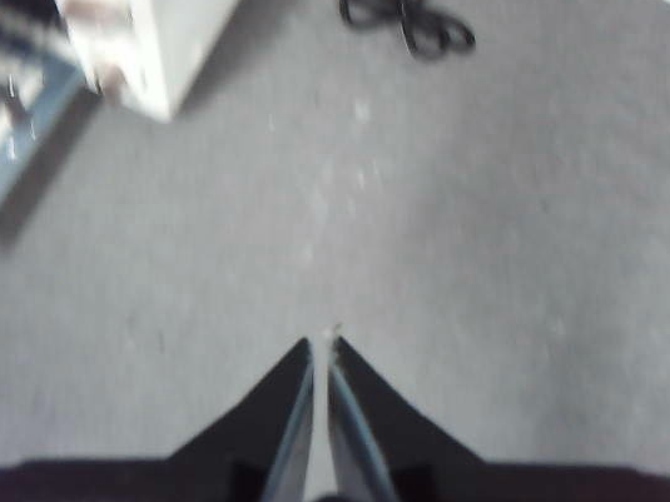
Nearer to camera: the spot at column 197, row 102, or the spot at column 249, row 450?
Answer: spot at column 249, row 450
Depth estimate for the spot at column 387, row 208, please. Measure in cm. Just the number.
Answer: 47.8
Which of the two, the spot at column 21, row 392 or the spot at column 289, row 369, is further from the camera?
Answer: spot at column 21, row 392
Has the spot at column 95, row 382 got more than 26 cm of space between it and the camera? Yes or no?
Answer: yes
